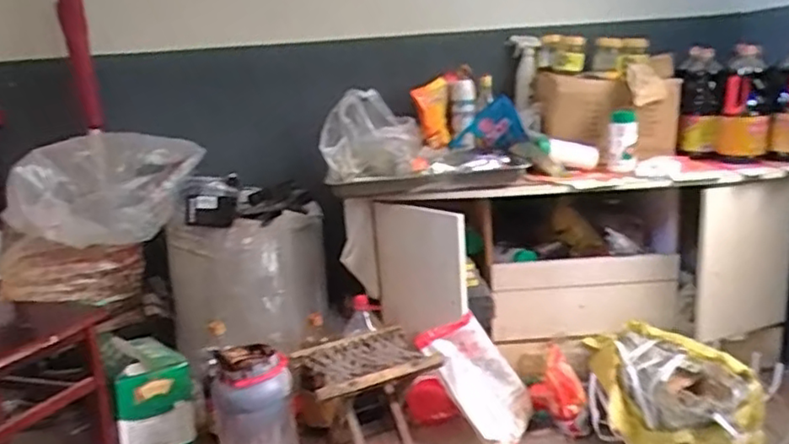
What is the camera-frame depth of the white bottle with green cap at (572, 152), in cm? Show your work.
Edges: (536, 143), (600, 156)
Real span parallel to the image plane ≈ 16.0 cm
Span in pixels = √((600 - 536)² + (156 - 143)²) = 65 px
Focal length ≈ 630 px
Depth = focal length × real span / span in pixels = 630 × 16.0 / 65 = 155.1 cm
